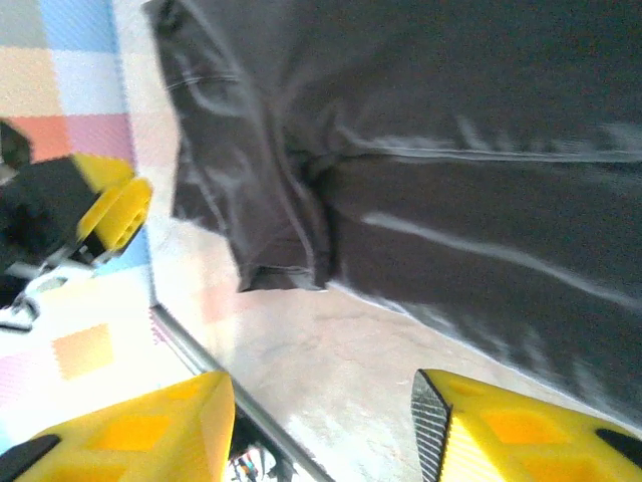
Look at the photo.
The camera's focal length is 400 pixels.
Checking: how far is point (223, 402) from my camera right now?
Approximately 8.5 centimetres.
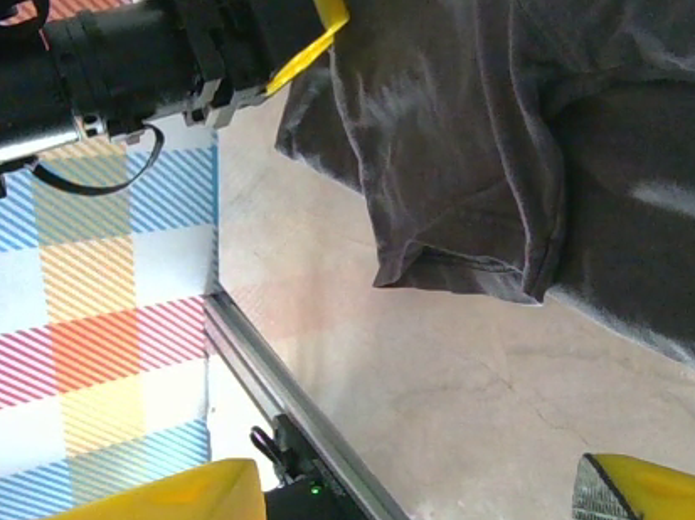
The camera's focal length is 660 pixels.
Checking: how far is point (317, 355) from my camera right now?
Approximately 53.1 centimetres.
